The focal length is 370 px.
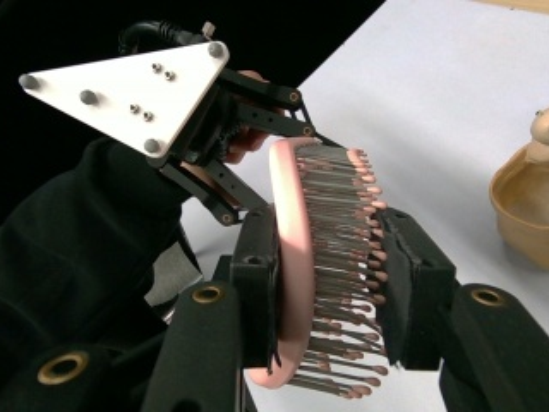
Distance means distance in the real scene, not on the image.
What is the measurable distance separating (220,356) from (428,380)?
0.29m

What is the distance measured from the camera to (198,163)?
0.761ft

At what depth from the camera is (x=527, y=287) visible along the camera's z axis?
0.914ft

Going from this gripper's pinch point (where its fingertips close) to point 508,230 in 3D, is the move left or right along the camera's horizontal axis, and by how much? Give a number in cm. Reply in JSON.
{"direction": "right", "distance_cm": 15.6}

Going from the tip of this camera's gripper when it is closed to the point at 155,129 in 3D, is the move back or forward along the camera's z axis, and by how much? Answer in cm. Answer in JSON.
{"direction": "forward", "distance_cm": 7.3}

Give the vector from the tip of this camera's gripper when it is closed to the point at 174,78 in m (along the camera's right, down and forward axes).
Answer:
(-0.061, -0.068, 0.070)

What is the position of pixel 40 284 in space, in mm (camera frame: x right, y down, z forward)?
(-195, 65, 317)

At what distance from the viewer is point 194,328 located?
0.06m

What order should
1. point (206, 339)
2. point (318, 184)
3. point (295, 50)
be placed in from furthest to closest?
point (295, 50), point (318, 184), point (206, 339)

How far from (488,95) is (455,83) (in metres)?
0.04

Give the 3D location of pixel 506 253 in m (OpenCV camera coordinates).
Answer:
(0.192, 0.039, 0.299)

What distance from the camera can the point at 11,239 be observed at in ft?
1.04

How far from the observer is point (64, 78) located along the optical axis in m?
0.18

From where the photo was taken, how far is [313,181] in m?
0.12

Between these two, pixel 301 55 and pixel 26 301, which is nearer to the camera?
pixel 26 301

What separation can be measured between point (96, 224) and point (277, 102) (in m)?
0.19

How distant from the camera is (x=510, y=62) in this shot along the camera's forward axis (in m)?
0.39

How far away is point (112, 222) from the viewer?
322 mm

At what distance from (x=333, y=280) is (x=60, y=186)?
0.996 ft

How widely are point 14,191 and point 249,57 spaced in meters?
0.80

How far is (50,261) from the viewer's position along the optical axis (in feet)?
1.05

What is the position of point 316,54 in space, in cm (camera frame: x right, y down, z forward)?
(14.2, -50.9, 124.3)

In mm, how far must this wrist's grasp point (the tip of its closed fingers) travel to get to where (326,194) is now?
11

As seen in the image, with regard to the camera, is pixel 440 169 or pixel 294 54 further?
pixel 294 54

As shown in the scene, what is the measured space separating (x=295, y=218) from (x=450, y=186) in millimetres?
314

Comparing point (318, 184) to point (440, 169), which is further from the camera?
point (440, 169)

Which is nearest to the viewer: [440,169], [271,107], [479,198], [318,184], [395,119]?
[318,184]
